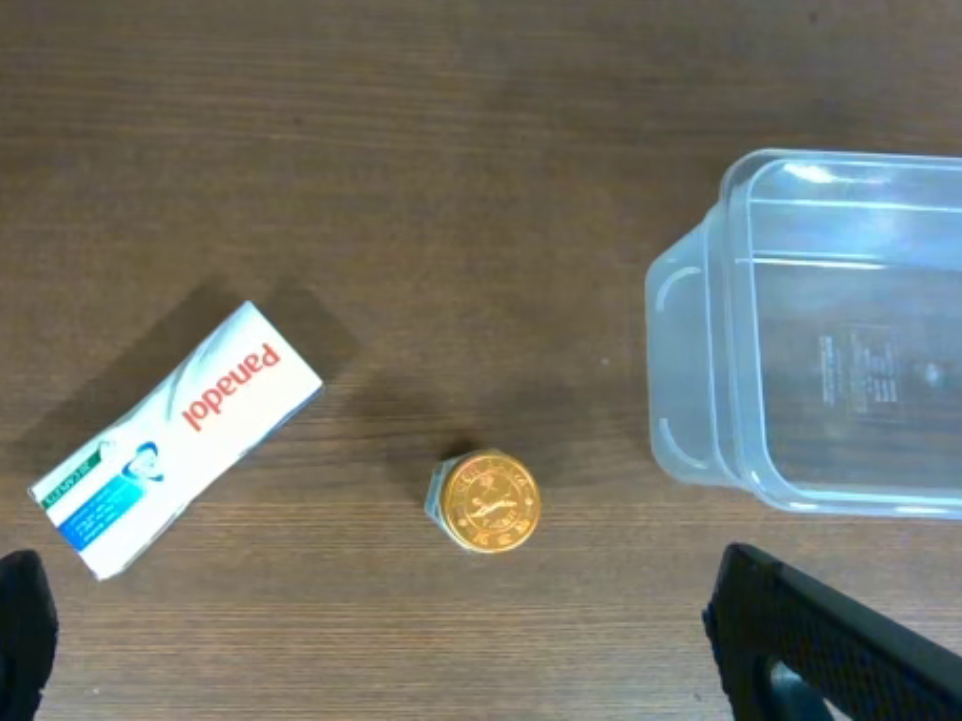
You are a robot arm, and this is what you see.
**Question:** Along the approach vector, what's the offset from the TCP to the small jar? In inches, please. Round it. Answer in a sentence.
**Answer:** That'd be 6 inches.

**Question:** Looking at this photo, what's the depth of the container at (855, 291)? In inches, please. Round it. Tell me briefly.
**Answer:** Estimated at 14 inches.

**Question:** is the small jar on the gripper's right side
Return a boolean.
**Answer:** True

**Question:** The white Panadol box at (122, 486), left or right of the fingertips, and how much? In inches, please. Round it. Tell me briefly.
**Answer:** Looks like 4 inches left.

